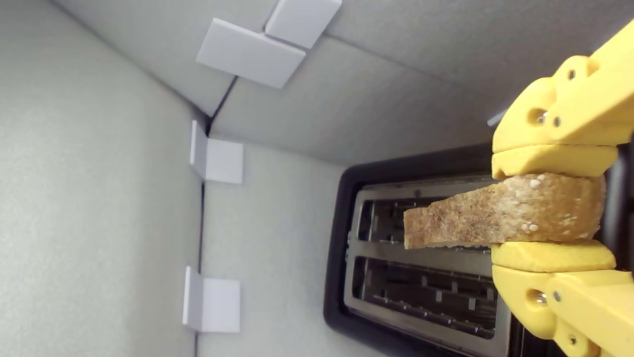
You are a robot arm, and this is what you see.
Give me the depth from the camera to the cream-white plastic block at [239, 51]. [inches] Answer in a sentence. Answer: Along the camera's viewing axis, the cream-white plastic block at [239, 51] is 22.1 inches out.
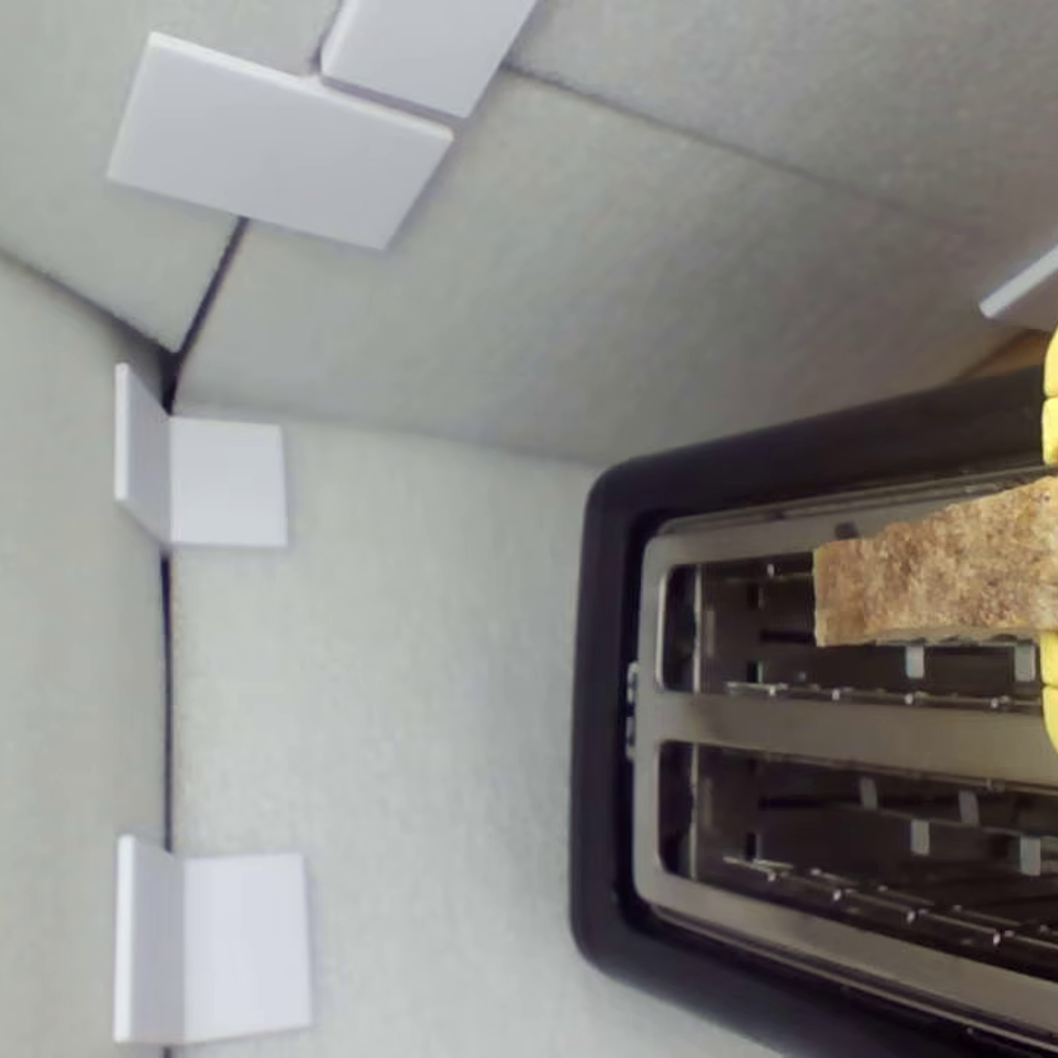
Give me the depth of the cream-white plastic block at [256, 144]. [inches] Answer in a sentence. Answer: Along the camera's viewing axis, the cream-white plastic block at [256, 144] is 18.4 inches out.
